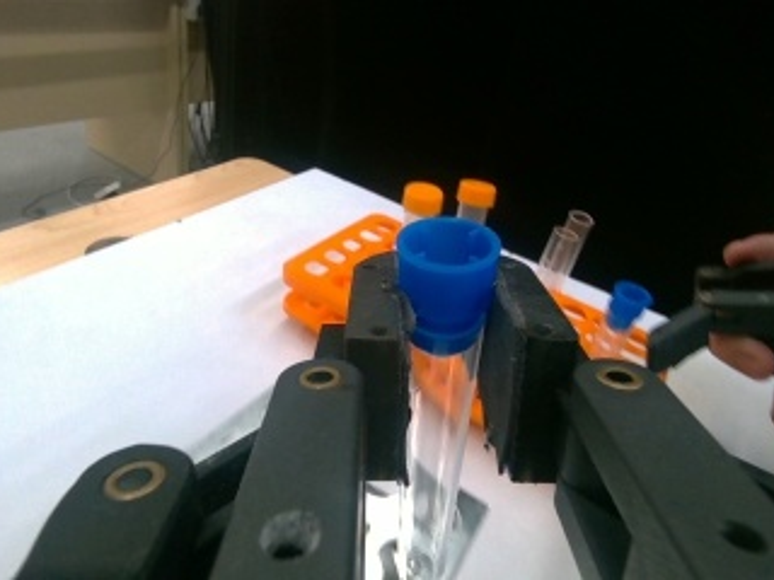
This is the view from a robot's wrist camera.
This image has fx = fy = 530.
In the real world, how wide is the blue cap located at (451,247) in centimeters?
1.7 cm
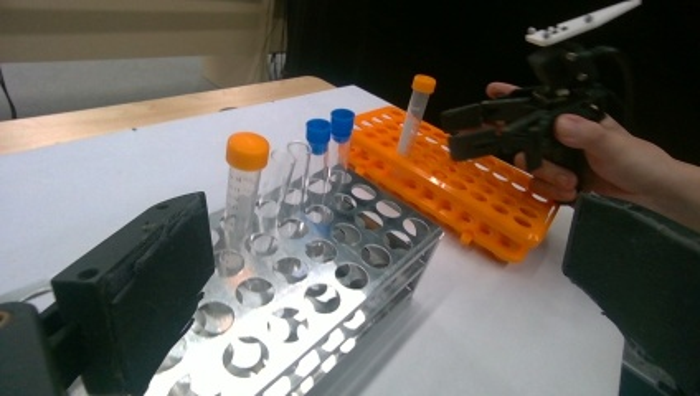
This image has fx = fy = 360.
In the real world, how wide is the orange cap located at (248,146) in centimeters?
2.0 cm
